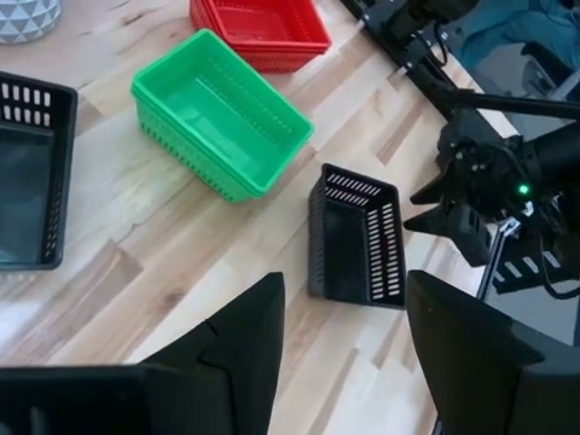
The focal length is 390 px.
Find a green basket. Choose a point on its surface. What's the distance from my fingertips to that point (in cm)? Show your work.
Where the fingertips would meet: pixel (345, 290), depth ≈ 11.0 cm
Green basket: pixel (218, 116), depth ≈ 44.4 cm
Forward = object depth − fingertip depth = 44.4 − 11.0 = 33.4 cm
Right of the fingertips ≈ -11.4 cm
Down from the fingertips ≈ -13.9 cm
Total distance = √(forward² + right² + down²) = √(33.4² + (-11.4)² + (-13.9)²) = 37.9 cm
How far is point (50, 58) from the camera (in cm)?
37.8
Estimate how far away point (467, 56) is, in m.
2.509
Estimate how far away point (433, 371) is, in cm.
8.8
